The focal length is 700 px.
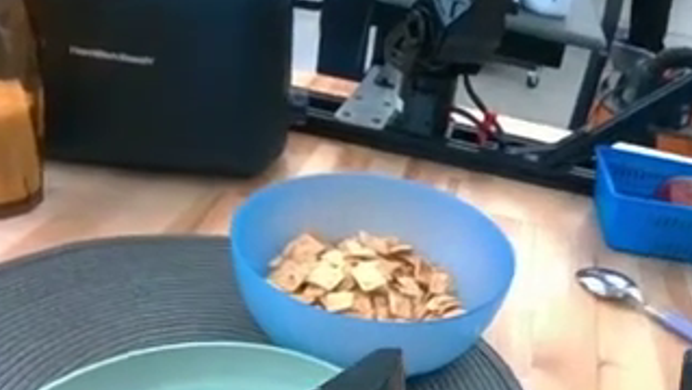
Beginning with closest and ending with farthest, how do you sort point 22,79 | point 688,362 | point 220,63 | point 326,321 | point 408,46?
1. point 688,362
2. point 326,321
3. point 22,79
4. point 220,63
5. point 408,46

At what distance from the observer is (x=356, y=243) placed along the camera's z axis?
489 mm

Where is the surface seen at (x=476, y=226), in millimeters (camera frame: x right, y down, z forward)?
(91, 22, 480)

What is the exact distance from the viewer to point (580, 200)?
676mm

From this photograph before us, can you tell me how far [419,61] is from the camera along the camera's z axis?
680 millimetres

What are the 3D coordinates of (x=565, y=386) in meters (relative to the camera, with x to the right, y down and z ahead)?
(0.139, 0.122, 0.424)

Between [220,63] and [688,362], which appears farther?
[220,63]

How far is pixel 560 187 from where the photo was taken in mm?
694

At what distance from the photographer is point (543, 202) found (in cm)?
66.1

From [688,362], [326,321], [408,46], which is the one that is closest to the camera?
[688,362]

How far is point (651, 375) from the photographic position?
0.439m

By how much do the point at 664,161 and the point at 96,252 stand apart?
0.510 meters

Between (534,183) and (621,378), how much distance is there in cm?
29.6

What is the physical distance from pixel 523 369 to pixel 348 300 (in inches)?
4.80

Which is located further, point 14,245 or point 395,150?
point 395,150

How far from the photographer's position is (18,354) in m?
0.414

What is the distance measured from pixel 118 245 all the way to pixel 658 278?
0.418 meters

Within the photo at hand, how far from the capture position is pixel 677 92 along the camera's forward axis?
2.181 ft

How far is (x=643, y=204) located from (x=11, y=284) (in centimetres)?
46.2

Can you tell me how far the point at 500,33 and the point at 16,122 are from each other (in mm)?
391

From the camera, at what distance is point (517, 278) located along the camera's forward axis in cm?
53.5

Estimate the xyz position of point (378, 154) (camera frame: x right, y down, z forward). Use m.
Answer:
(0.035, -0.039, 0.714)
